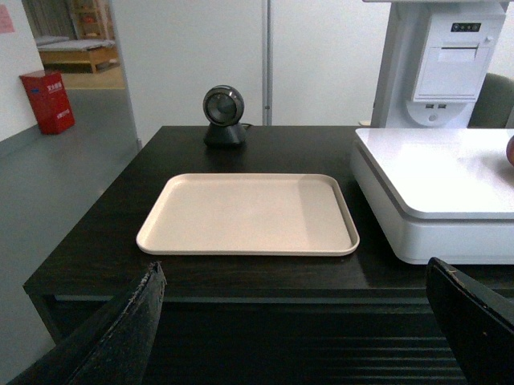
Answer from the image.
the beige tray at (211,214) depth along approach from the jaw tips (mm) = 359
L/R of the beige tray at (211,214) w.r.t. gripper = left
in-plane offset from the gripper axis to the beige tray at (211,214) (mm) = left: 92 and down: 214
